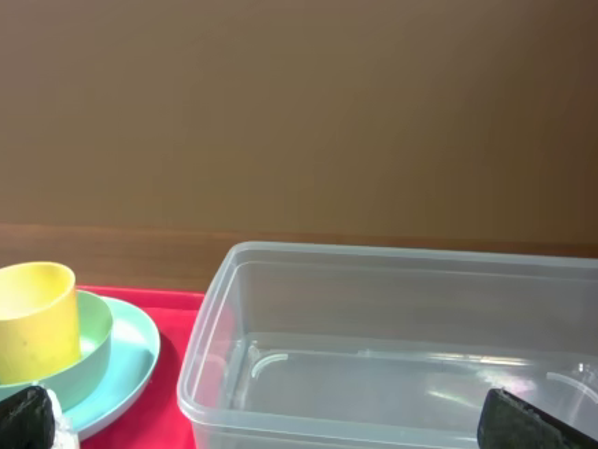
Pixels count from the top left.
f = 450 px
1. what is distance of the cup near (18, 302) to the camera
12.5 inches.
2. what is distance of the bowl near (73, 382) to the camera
12.1 inches.
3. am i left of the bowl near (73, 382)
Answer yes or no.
No.
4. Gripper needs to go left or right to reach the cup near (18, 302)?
Left.
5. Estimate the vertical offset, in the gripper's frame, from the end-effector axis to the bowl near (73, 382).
5.6 inches down.
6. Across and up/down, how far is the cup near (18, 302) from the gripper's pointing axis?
7.0 inches left / 3.8 inches down.
